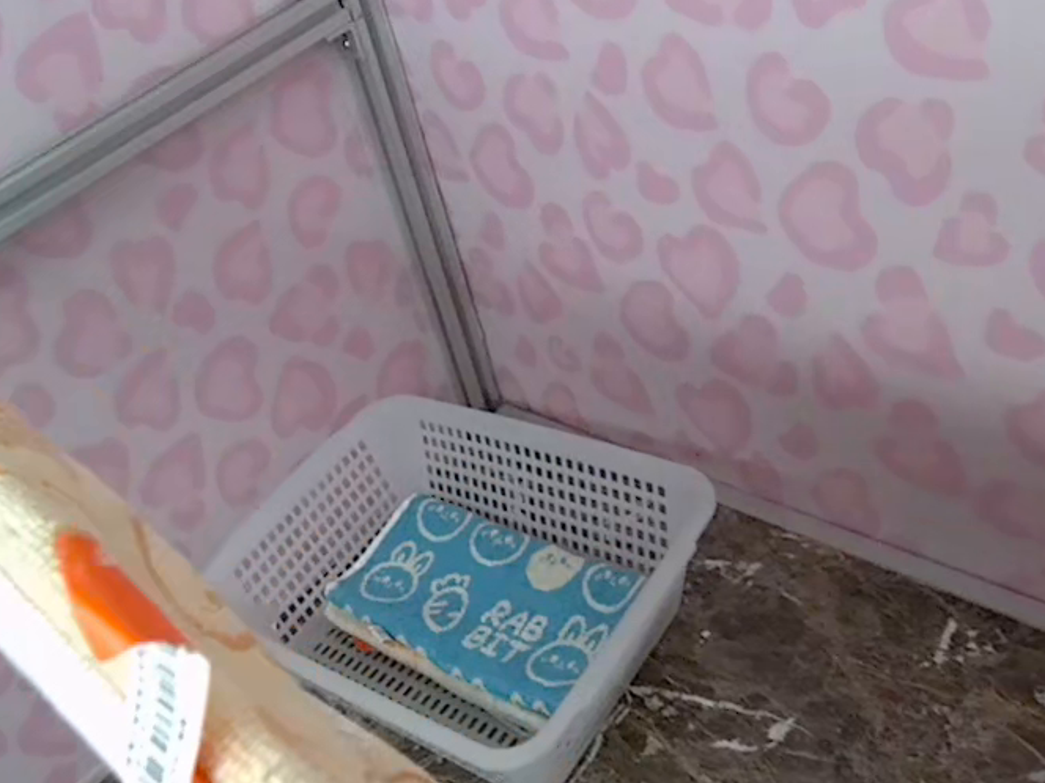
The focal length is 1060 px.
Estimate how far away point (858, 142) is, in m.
0.647
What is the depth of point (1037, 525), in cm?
71.2
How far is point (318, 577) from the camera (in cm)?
90.2
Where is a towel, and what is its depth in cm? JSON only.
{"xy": [485, 604], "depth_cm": 81.3}
